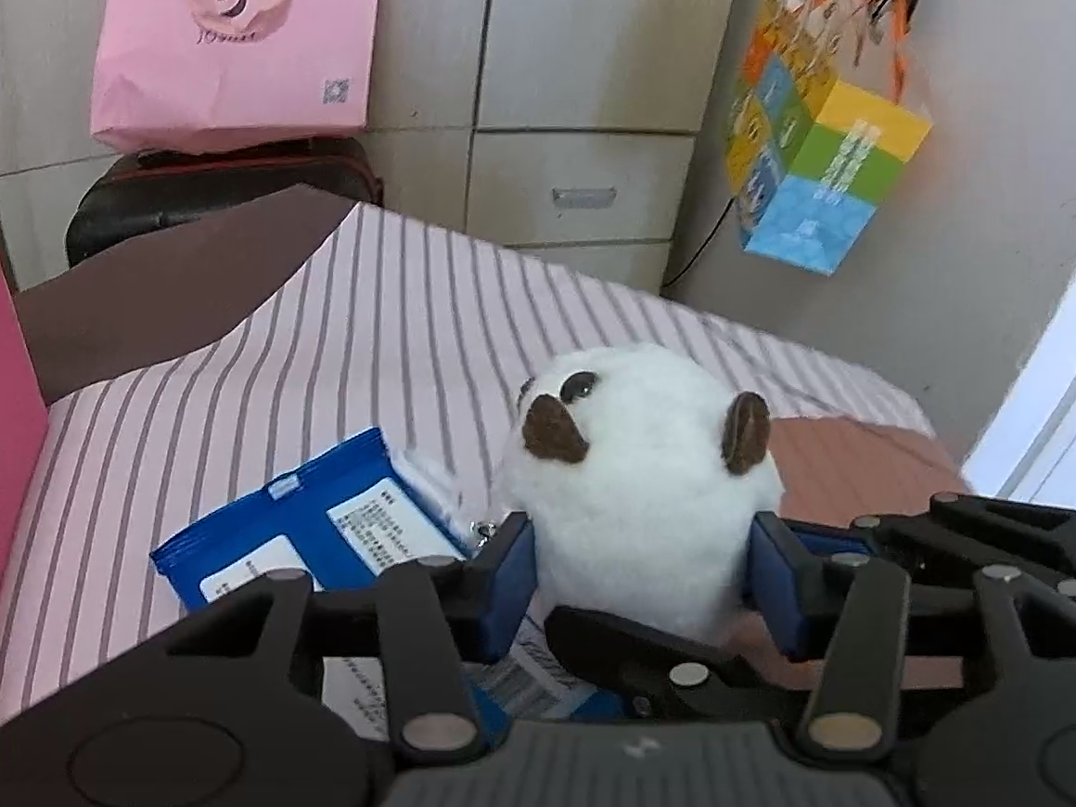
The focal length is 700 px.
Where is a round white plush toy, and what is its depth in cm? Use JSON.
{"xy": [637, 465], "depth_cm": 13.5}
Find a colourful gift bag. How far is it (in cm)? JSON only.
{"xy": [817, 147], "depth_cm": 50.1}
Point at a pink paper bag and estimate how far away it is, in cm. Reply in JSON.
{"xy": [240, 17], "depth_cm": 49.2}
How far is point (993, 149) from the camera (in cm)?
44.3
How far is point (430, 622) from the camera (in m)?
0.08
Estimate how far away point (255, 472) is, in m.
0.18
